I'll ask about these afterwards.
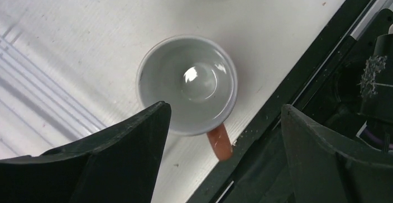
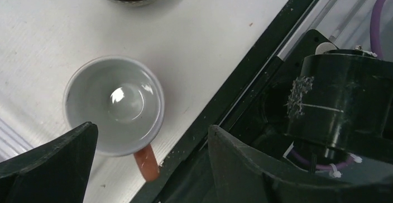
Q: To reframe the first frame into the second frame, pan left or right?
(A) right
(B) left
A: A
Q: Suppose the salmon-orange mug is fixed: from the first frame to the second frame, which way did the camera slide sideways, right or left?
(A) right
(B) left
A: A
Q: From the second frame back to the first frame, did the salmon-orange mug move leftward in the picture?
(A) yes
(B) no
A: B
